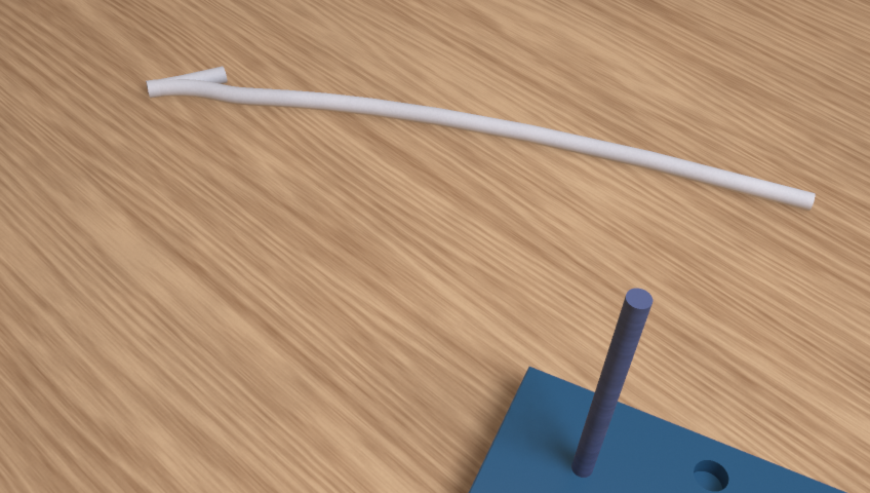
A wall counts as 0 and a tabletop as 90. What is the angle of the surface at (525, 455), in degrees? 90
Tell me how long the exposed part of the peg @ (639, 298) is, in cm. 7
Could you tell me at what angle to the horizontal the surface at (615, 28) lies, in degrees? 0
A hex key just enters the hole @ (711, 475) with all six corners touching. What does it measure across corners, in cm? 1
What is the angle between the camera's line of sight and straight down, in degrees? 43
